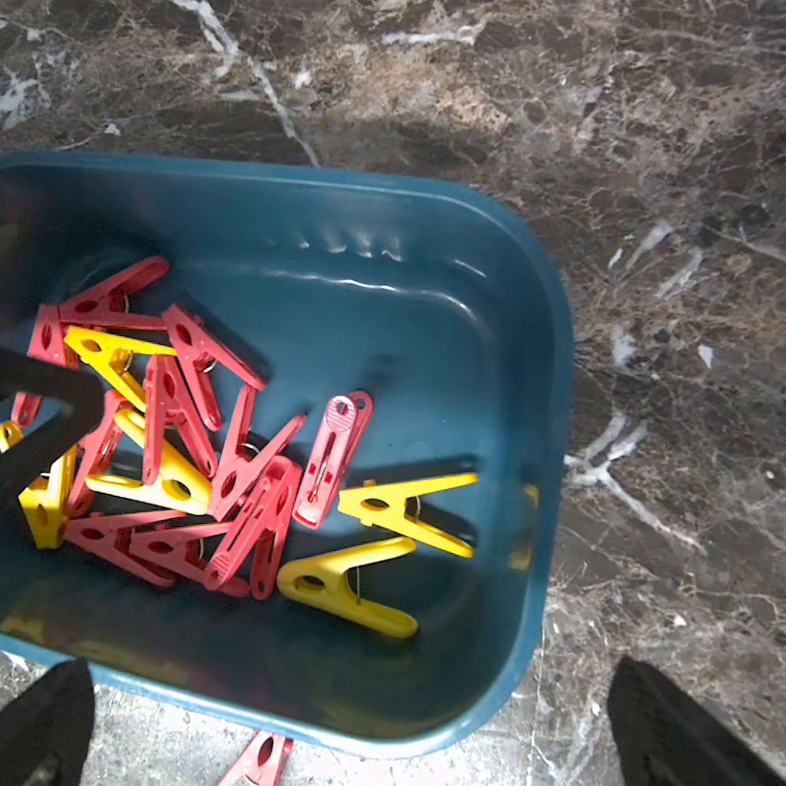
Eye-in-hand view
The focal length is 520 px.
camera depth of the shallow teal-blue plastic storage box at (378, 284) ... 227 mm.
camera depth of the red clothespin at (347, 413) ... 210 mm.
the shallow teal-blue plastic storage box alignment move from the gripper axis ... Right by 12 mm / up by 23 mm.
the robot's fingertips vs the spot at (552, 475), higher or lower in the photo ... Lower.
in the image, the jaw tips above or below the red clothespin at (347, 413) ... Below.
